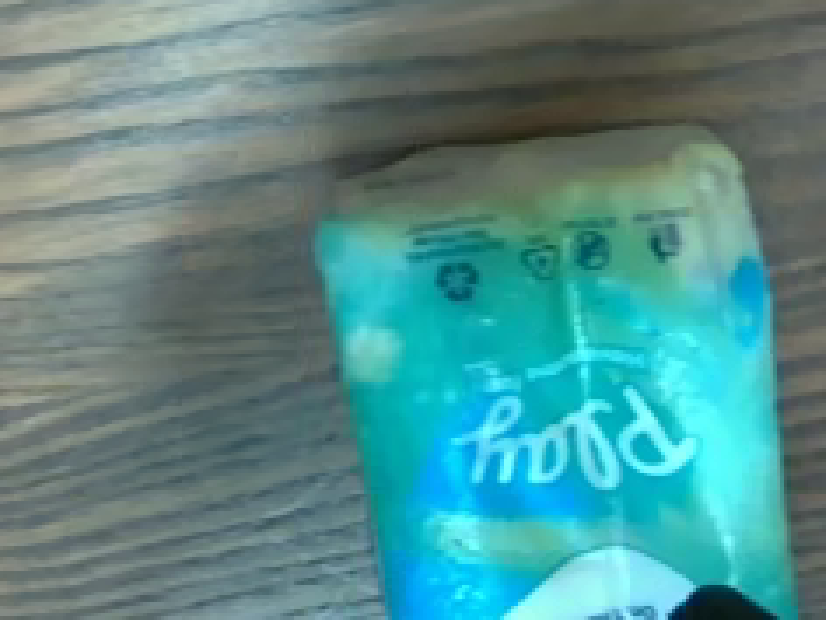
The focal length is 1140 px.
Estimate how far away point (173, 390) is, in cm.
16.9
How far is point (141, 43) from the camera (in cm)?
15.8
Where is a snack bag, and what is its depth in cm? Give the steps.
Position in the image: (547, 281)
Opposite edges: (364, 459), (775, 417)
Size in the image = √((775 − 364)² + (459 − 417)²) = 413 px
Physical size ≈ 4.8 cm
Distance = focal length × physical size / size in the image = 1140 × 4.8 / 413 = 13.2 cm
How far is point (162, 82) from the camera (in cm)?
15.9
